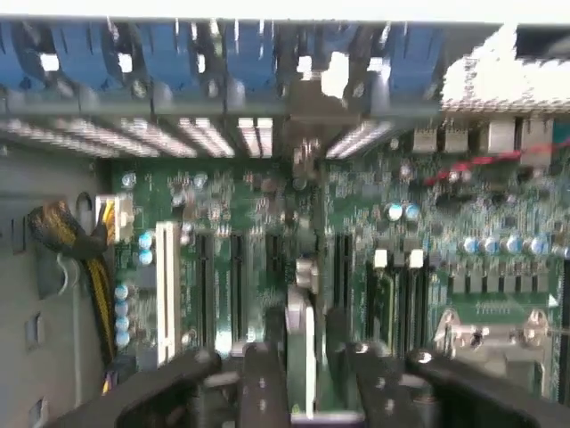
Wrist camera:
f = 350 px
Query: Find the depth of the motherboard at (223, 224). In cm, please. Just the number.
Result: 20.7
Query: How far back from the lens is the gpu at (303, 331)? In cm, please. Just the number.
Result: 13.1
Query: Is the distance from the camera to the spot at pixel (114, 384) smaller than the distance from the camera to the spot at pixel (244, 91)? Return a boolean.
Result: false
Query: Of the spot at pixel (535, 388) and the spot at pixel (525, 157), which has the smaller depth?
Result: spot at pixel (525, 157)
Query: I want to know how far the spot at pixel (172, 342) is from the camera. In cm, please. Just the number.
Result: 19.7
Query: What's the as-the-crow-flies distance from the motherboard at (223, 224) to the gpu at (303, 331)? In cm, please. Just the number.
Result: 9.5
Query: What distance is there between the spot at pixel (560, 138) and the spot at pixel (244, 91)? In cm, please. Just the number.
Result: 20.9
